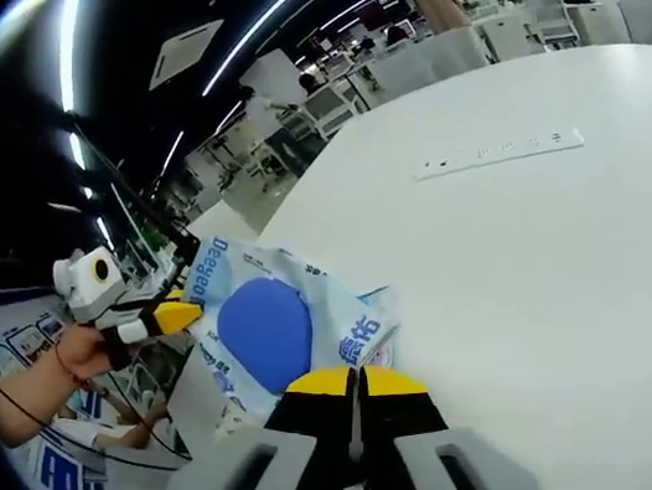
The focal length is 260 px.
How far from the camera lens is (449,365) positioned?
18.9cm

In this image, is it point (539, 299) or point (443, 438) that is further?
point (539, 299)

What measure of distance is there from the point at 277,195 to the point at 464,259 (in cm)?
391.7

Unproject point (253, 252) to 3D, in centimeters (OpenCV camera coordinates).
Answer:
(-6.5, 0.6, 22.9)

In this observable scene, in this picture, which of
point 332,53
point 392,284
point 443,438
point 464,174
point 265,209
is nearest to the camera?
point 443,438

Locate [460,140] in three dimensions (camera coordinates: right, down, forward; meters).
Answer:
(0.240, -0.192, 0.404)

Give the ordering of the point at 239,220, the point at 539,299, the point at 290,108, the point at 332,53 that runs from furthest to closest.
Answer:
the point at 290,108, the point at 332,53, the point at 239,220, the point at 539,299

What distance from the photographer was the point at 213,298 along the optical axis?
9.13 inches

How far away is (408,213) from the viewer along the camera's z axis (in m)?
0.365

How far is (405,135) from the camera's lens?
1.856 feet

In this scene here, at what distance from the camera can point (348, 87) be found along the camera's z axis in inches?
120.10

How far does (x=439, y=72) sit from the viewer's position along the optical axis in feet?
2.551

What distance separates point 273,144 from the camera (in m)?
4.084

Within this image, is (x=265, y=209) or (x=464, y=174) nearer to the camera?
(x=464, y=174)

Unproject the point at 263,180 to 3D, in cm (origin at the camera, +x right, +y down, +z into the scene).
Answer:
(-120.7, -122.5, 481.1)

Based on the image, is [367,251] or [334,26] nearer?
[367,251]

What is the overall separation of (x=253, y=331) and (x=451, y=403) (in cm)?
16.9

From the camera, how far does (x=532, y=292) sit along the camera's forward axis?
6.86 inches

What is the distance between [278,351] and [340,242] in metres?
0.279

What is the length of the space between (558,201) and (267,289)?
31.1cm

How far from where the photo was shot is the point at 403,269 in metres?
0.301

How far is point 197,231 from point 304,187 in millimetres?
1606

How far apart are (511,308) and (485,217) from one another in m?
0.124
